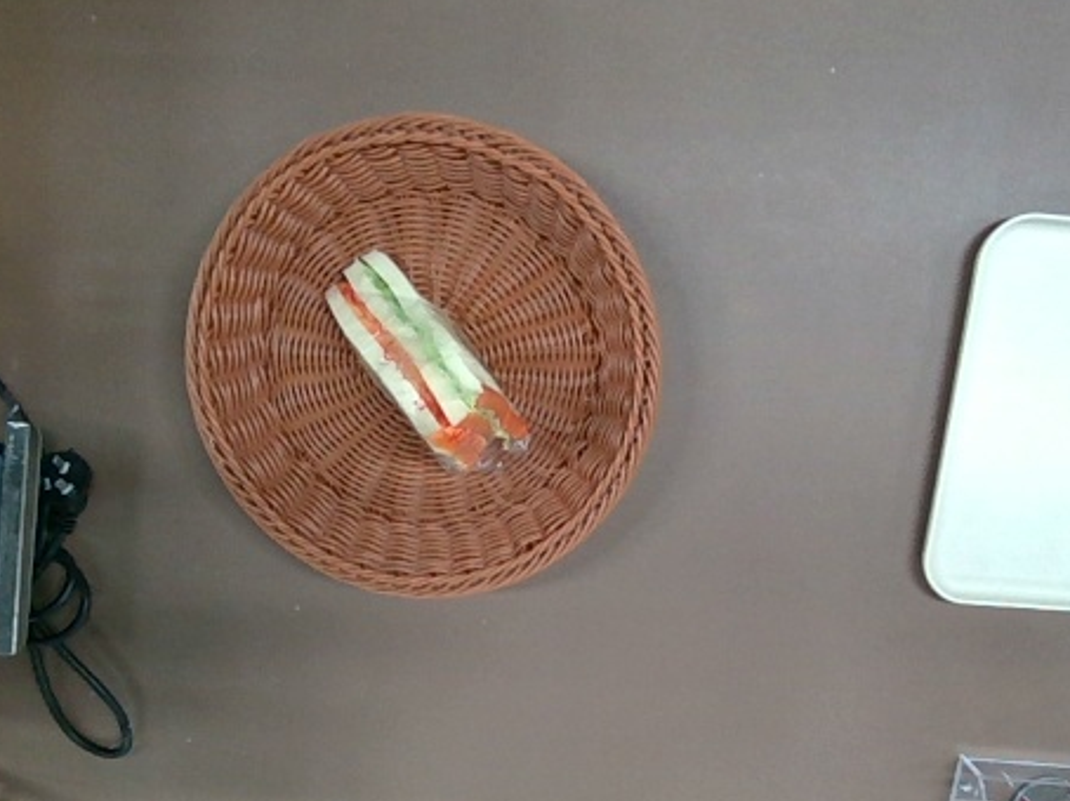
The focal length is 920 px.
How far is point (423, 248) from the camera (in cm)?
58.4
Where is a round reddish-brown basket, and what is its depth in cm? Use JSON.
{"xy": [267, 422], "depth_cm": 60.1}
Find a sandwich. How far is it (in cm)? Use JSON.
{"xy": [425, 366], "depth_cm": 51.3}
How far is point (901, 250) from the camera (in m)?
0.599
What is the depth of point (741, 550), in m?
0.649
